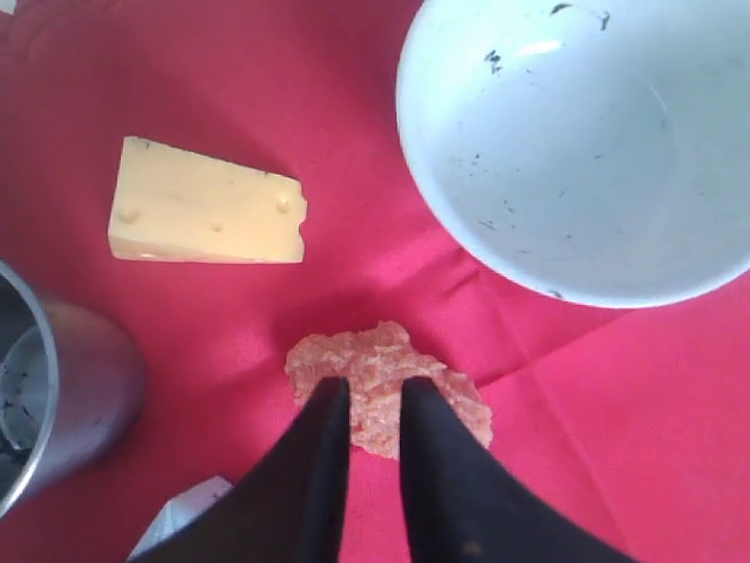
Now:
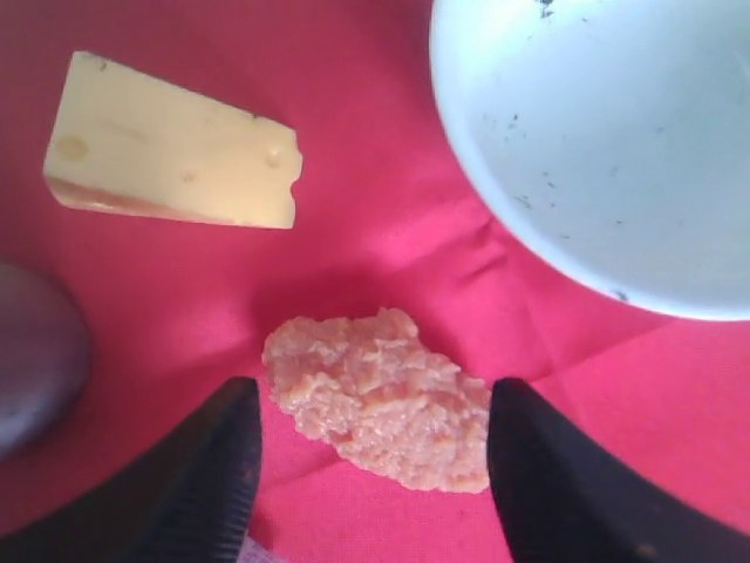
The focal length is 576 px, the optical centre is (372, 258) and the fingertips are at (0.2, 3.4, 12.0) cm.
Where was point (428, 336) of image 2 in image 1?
[418, 341]
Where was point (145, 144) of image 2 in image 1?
[183, 205]
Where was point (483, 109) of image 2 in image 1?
[449, 151]
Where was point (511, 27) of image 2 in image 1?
[467, 83]
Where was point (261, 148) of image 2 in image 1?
[273, 198]
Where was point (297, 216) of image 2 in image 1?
[305, 251]
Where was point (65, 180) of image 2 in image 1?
[124, 238]
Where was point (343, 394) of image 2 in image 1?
[352, 392]
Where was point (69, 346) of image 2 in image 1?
[131, 371]
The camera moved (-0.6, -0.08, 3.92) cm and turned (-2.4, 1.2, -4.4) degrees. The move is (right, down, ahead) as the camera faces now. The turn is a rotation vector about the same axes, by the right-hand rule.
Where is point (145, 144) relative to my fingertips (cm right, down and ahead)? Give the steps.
Same point in image 1: (183, 205)
Lens distortion: small
Corrected for the turn = (183, 205) rotated by (2.4, -1.2, 4.4) degrees = (174, 165)
Disparity in x = 174 − 145 = 29 px
Pixels from centre = 174 − 372 = -198 px
Depth = (focal length × move right − pixels from centre × move ahead) ÷ disparity = (576 × (-0.6) − (-198) × 3.92) ÷ 29 = (-345.6 − (-776.16)) ÷ 29 = 430.56 ÷ 29 = 14.8 cm
Right of the camera = (x − centre x) × depth ÷ focal length = (145 − 372) × 14.8 ÷ 576 = -5.8 cm
Down from the camera = (y − centre y) × depth ÷ focal length = (144 − 258) × 14.8 ÷ 576 = -2.9 cm
Offset = (right, down, depth) − fingertips = (-5.8, -2.9, 14.8) − (0.2, 3.4, 12.0) = (-6.0, -6.3, 2.8) cm
Between the fingers? no
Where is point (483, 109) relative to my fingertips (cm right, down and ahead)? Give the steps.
Same point in image 1: (449, 151)
Lens distortion: small
Corrected for the turn = (449, 151) rotated by (2.4, -1.2, 4.4) degrees = (446, 132)
Disparity in x = 446 − 483 = -37 px
Pixels from centre = 446 − 372 = 74 px
Depth = (focal length × move right − pixels from centre × move ahead) ÷ disparity = (576 × (-0.6) − 74 × 3.92) ÷ (-37) = (-345.6 − 290.08) ÷ (-37) = -635.68 ÷ (-37) = 17.2 cm
Right of the camera = (x − centre x) × depth ÷ focal length = (483 − 372) × 17.2 ÷ 576 = 3.3 cm
Down from the camera = (y − centre y) × depth ÷ focal length = (109 − 258) × 17.2 ÷ 576 = -4.4 cm
Offset = (right, down, depth) − fingertips = (3.3, -4.4, 17.2) − (0.2, 3.4, 12.0) = (3.1, -7.8, 5.2) cm
Between the fingers? no
